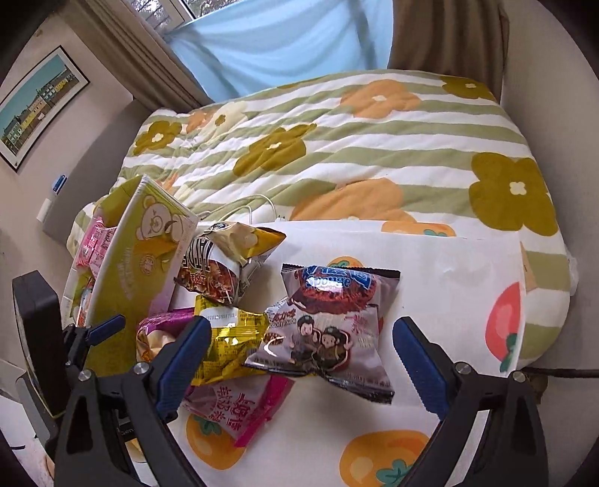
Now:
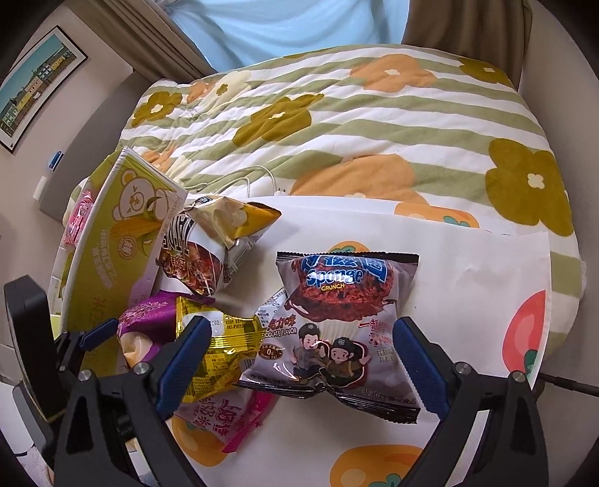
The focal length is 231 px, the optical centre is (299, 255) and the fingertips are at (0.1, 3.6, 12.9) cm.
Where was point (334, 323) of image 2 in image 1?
[325, 316]
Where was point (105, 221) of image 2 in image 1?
[129, 240]
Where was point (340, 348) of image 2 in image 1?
[329, 334]
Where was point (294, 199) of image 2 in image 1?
[295, 224]
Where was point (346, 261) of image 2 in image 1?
[338, 271]
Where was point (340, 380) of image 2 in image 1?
[328, 362]
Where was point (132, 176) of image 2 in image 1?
[152, 201]
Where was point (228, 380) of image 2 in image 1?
[236, 366]
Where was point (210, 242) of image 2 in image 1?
[227, 261]
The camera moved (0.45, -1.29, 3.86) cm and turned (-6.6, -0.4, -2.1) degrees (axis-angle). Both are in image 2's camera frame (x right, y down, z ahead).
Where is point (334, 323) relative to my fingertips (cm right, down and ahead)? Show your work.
Same point in image 1: (325, 316)
Lens distortion: small
With the camera's turn undone = (325, 316) rotated by (6.6, 0.4, 2.1) degrees = (324, 289)
Disparity in y = 289 − 323 = -34 px
Pixels from centre = 289 − 255 = 34 px
Depth = (focal length × move down − pixels from centre × move ahead) / disparity = (231 × (-1.29) − 34 × 3.86) / (-34) = (-297.99 − 131.24) / (-34) = -429.23 / (-34) = 12.6 cm
Right of the camera ≈ 2.0 cm
Down from the camera ≈ 3.9 cm
Offset = (right, down, depth) − fingertips = (2.0, 3.9, 12.6) − (0.1, 3.6, 12.9) = (1.9, 0.3, -0.3) cm
Between the fingers? yes
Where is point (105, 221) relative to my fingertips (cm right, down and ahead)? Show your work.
Same point in image 1: (129, 240)
Lens distortion: too large to triangulate
Depth ≈ 17.8 cm
Right of the camera ≈ -20.7 cm
Down from the camera ≈ -3.6 cm
Offset = (right, down, depth) − fingertips = (-20.7, -3.6, 17.8) − (0.1, 3.6, 12.9) = (-20.8, -7.2, 4.9) cm
Between the fingers? no
